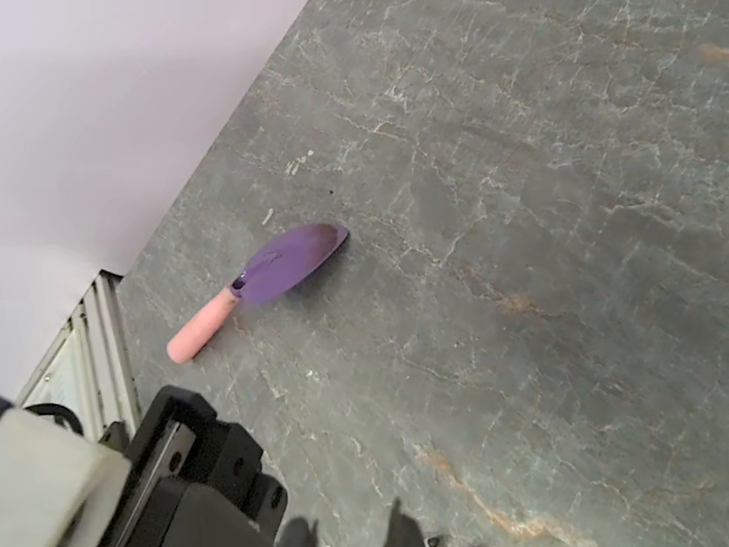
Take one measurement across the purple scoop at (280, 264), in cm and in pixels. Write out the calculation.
Real span: about 9.6 cm
Endpoints: (239, 297), (334, 224)
Span in pixels = sqrt((334 - 239)^2 + (297 - 224)^2) = 120 px
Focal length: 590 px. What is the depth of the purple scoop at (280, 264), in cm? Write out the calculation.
Depth = focal length * real span / span in pixels = 590 * 9.6 / 120 = 47.2 cm
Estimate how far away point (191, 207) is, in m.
0.658
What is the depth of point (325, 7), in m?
0.611
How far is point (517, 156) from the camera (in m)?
0.387
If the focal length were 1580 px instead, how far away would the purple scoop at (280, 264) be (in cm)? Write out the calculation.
Depth = focal length * real span / span in pixels = 1580 * 9.6 / 120 = 126.4 cm
